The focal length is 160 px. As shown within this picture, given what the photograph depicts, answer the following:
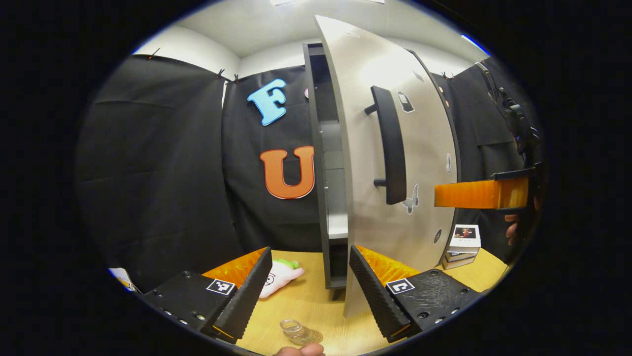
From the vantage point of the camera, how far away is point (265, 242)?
0.894 meters

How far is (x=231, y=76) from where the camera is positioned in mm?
864

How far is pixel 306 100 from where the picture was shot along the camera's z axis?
0.837m

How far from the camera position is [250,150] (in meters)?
0.867

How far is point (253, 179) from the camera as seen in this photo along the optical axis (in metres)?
0.857

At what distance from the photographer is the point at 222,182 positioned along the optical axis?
2.713 ft

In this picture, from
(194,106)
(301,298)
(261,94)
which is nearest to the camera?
(301,298)

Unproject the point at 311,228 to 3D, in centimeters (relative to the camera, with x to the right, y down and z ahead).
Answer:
(-1.3, 29.8, 81.7)

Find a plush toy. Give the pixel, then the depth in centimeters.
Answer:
[280,274], 49.5 centimeters

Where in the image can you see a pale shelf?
(338,230)

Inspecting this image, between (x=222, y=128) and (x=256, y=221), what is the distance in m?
0.703

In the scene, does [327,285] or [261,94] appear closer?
[327,285]

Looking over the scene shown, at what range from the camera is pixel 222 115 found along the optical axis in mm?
852

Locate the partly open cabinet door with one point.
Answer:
[395,163]

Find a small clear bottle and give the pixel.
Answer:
(296, 330)

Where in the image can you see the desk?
(306, 301)

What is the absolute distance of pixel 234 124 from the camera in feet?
2.834

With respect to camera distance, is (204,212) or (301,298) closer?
(301,298)

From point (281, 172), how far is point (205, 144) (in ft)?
1.618

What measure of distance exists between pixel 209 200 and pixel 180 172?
0.239 metres

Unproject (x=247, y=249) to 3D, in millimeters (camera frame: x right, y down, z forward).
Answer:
(-462, 545, 920)

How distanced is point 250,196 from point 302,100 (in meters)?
0.715
